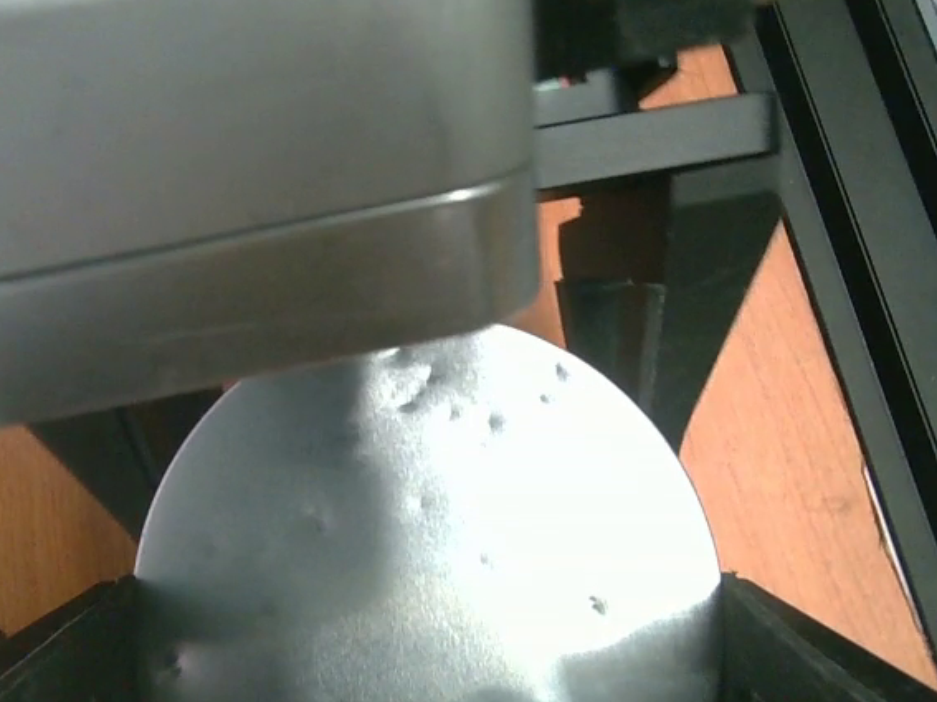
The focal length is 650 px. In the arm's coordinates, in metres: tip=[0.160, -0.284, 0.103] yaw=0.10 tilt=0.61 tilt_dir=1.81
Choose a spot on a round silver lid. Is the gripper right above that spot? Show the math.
Round silver lid: at (428, 562)
Where the gripper would land: (424, 624)
Offset right in the image ≈ 0.001 m
Offset up in the image ≈ 0.009 m
Image right, in the arm's axes = (cos(yaw), sin(yaw)) = (cos(0.10), sin(0.10)) = (0.995, 0.100)
Image up, in the arm's axes = (-sin(yaw), cos(yaw)) = (-0.100, 0.995)
Move = offset right × image right + offset up × image up = 0.001 × (0.995, 0.100) + 0.009 × (-0.100, 0.995) = (0.000, 0.009) m
New position = tip + move = (0.160, -0.284) + (0.000, 0.009) = (0.160, -0.275) m
Distance to move = √(0.000² + 0.009²) = 0.009 m
Lined up (within 0.02 m)? 0.009 < 0.02, so yes
